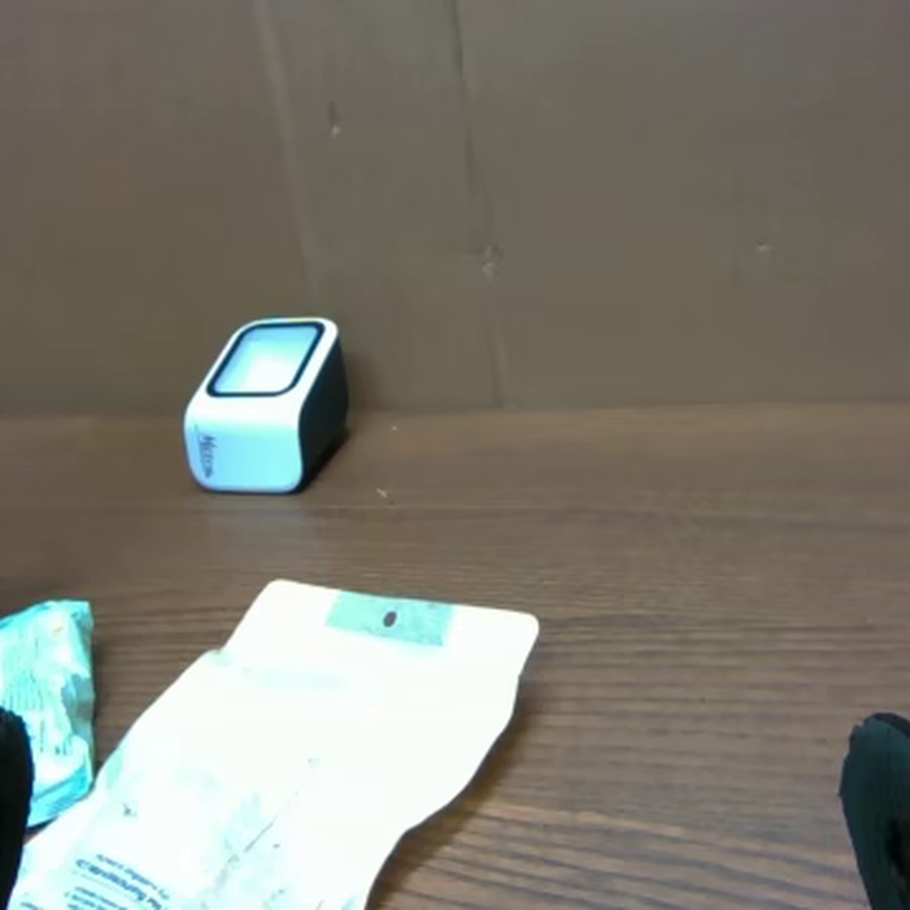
The gripper won't move. Which way, right or left in this image, does the white pouch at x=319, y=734 have to travel to get in line with it?
Answer:
Right
If the camera-carrying gripper advances 10cm, do the fingertips travel past the point even with the white pouch? (yes/no)
Answer:
No
